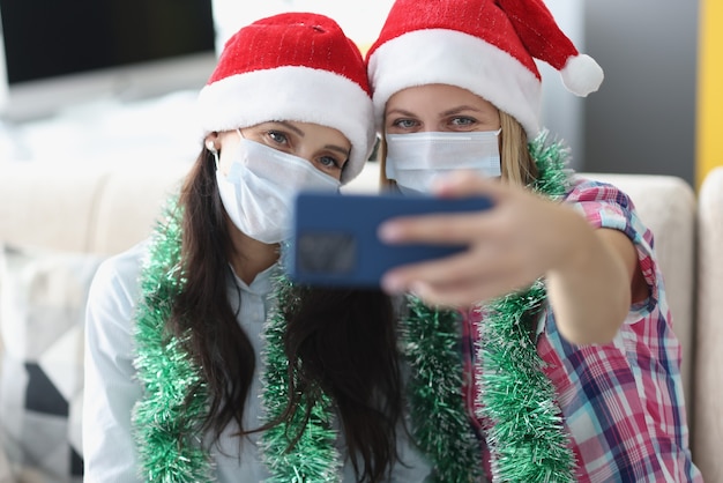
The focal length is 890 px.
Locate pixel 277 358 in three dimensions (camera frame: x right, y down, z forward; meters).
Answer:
(-0.12, 0.16, 1.24)

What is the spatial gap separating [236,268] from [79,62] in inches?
50.3

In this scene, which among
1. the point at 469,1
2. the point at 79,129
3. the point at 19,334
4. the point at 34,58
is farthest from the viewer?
the point at 79,129

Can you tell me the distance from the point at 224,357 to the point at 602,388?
0.51m

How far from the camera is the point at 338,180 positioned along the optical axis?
1.24 m

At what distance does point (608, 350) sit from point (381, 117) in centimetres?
44

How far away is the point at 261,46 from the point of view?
1.21 meters

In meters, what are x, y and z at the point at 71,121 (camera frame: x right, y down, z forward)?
(-0.87, -0.36, 2.66)

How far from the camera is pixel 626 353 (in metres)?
1.19

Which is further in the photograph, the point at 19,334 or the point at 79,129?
the point at 79,129

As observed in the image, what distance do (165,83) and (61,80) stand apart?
301mm

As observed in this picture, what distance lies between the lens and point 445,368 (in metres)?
1.25

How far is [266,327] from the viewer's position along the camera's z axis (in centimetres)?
125

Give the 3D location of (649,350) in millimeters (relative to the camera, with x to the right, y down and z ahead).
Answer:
(395, 150, 1214)

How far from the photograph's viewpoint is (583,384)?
117 cm

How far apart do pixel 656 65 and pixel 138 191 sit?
1.63 m

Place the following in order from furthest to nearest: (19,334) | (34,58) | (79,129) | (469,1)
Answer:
1. (79,129)
2. (34,58)
3. (19,334)
4. (469,1)

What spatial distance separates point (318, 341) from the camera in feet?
4.14

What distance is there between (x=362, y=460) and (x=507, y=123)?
0.52m

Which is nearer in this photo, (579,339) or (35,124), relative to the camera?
(579,339)

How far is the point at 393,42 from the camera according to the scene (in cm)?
122

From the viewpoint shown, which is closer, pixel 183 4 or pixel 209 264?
pixel 209 264

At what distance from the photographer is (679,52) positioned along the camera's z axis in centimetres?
261
